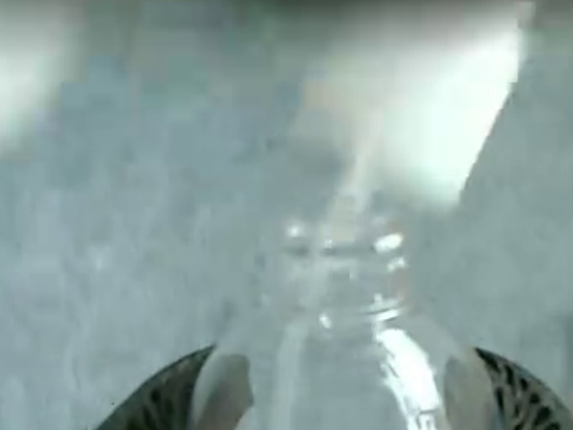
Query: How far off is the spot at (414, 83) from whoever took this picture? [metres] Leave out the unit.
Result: 0.347
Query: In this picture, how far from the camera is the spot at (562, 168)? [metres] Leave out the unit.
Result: 0.312
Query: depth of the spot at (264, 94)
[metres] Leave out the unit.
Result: 0.345
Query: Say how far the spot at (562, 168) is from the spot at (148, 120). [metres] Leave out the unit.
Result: 0.179
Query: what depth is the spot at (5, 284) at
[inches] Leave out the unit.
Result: 11.4
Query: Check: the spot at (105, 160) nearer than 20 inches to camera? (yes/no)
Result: Yes.
